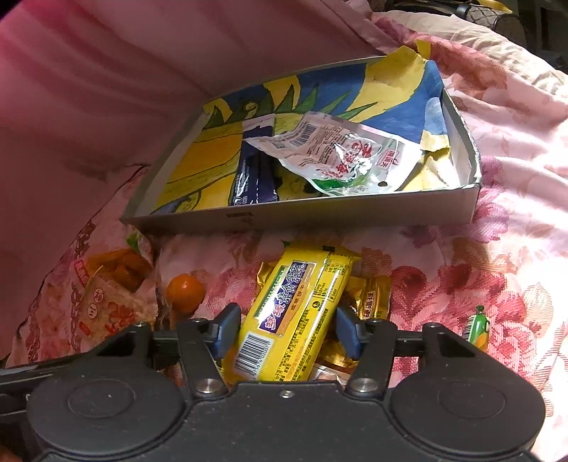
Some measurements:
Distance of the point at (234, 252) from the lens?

22.5 cm

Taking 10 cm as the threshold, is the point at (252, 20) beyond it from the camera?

Yes

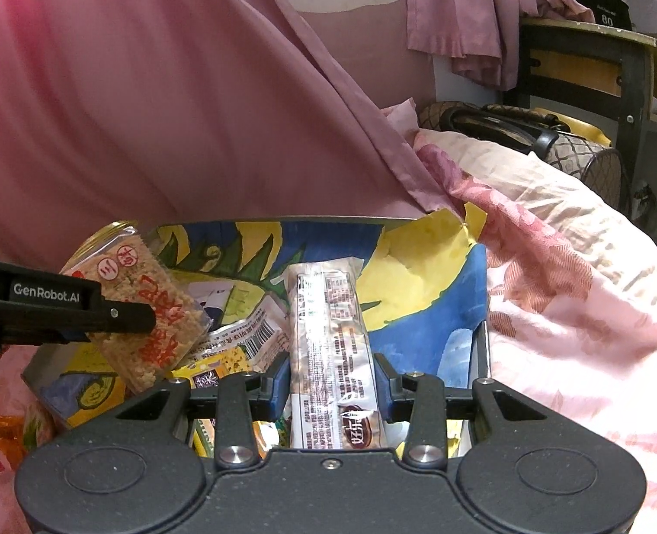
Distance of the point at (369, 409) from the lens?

10.6 cm

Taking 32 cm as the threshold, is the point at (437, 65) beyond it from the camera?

Yes

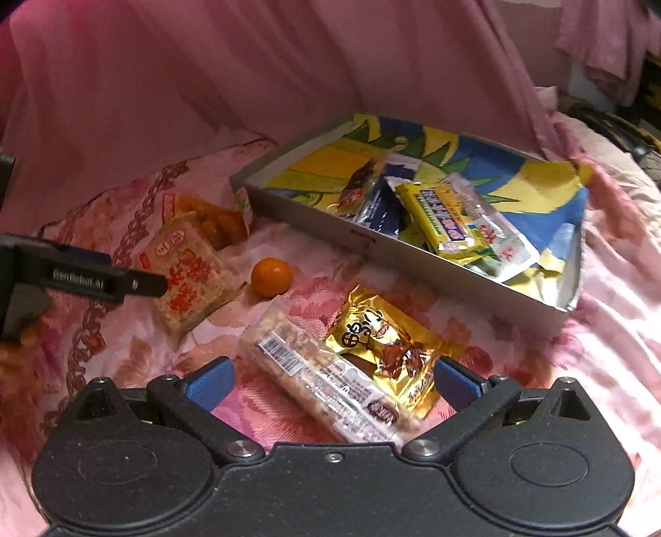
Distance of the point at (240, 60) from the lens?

38.9 cm

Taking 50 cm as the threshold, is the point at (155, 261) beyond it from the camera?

No

